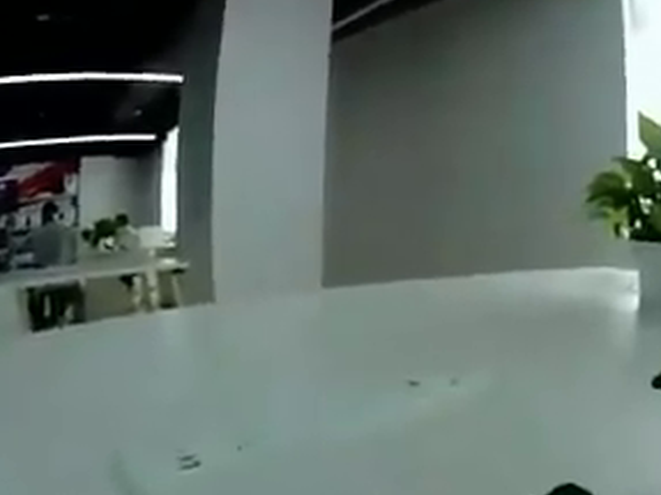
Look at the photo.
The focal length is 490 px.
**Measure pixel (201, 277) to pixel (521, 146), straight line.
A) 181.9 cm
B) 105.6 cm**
A) 181.9 cm

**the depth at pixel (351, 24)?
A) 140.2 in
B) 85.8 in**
A) 140.2 in

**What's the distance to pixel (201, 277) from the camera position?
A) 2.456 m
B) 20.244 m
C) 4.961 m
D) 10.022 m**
A) 2.456 m

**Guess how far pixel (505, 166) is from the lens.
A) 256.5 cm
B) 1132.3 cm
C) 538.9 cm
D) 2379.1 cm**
A) 256.5 cm

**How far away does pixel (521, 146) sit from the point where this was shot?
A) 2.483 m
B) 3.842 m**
A) 2.483 m

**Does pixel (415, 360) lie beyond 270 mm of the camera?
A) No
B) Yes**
B) Yes

